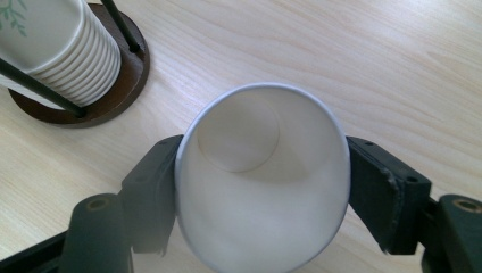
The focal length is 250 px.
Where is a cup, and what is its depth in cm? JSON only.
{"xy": [263, 158], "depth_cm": 16.2}
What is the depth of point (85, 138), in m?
0.189
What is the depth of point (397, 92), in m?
0.202
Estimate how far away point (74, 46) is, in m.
0.141
